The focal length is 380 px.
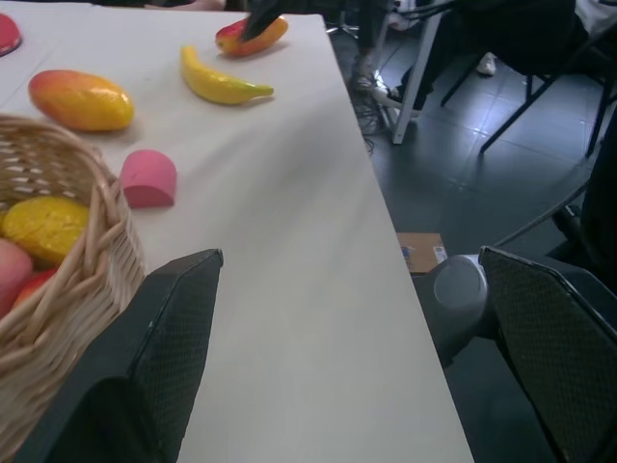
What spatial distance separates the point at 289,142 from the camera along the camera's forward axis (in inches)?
16.27

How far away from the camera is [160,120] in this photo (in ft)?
1.36

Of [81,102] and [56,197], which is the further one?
[81,102]

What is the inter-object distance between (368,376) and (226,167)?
0.23 m

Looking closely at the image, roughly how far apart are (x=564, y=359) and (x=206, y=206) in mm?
298

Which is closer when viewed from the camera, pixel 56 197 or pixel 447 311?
pixel 56 197

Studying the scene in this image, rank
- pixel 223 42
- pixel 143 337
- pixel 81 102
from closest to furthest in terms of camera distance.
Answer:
pixel 143 337 < pixel 81 102 < pixel 223 42

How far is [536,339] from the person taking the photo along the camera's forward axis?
0.263 ft

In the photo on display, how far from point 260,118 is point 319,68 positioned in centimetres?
16.2

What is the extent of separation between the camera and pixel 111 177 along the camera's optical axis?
0.632 ft

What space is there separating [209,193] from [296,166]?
93 mm

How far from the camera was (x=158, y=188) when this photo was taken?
1.011 feet

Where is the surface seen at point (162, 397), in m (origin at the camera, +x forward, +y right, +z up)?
(0.064, -0.025, -0.028)

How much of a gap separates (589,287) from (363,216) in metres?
0.28

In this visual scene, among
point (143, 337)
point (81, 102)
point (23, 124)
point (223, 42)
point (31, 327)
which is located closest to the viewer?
point (143, 337)

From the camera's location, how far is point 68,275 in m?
0.14

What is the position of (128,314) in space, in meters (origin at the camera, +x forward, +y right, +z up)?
(0.066, -0.032, -0.014)

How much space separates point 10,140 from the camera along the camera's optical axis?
0.773ft

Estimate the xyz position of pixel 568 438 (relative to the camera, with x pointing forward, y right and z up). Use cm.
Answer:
(6.9, 4.8, -3.8)

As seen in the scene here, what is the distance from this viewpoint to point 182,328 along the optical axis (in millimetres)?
73

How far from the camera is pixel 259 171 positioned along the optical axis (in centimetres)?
37.5

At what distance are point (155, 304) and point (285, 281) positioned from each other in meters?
0.22

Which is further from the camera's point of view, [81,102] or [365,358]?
[81,102]
